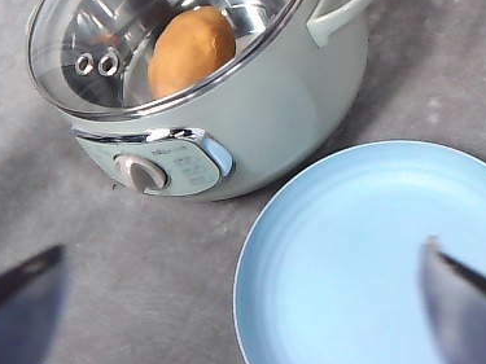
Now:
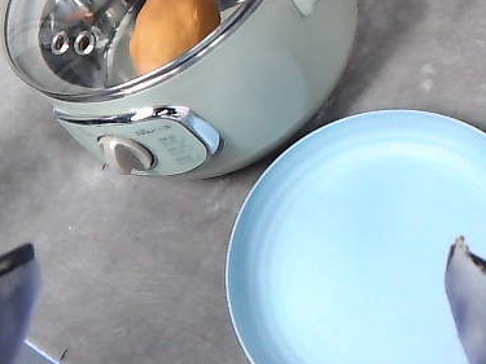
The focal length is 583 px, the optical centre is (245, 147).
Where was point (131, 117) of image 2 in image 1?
[147, 137]
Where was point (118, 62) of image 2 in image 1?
[133, 85]
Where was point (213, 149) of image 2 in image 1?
[225, 171]
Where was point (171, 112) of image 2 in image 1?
[188, 133]
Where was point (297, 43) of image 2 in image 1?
[311, 72]
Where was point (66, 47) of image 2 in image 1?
[90, 68]
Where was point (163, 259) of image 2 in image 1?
[170, 279]
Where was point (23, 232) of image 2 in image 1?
[31, 248]
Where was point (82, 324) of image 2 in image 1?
[86, 341]
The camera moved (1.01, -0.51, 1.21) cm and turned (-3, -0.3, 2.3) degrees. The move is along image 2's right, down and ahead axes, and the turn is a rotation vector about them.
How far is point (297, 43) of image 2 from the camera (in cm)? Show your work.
Same point in image 1: (311, 72)
Lens distortion: small
Without the rotation = (311, 72) rotated by (3, 0.3, -2.3) degrees = (311, 38)
Disparity in x = 311 - 297 = 14 px
Pixels from centre = 311 - 245 = 66 px
Depth = (focal length * move right - pixels from centre * move ahead) / disparity = (583 * 1.01 - 66 * 1.21) / 14 = (588.83 - 79.86) / 14 = 508.97 / 14 = 36.4 cm
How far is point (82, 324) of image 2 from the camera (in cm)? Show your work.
Same point in image 1: (86, 341)
Lens distortion: small
Without the rotation = (86, 341) rotated by (3, 0.3, -2.3) degrees = (99, 313)
Disparity in x = 99 - 82 = 17 px
Pixels from centre = 99 - 245 = -146 px
Depth = (focal length * move right - pixels from centre * move ahead) / disparity = (583 * 1.01 - (-146) * 1.21) / 17 = (588.83 - (-176.66)) / 17 = 765.49 / 17 = 45.0 cm
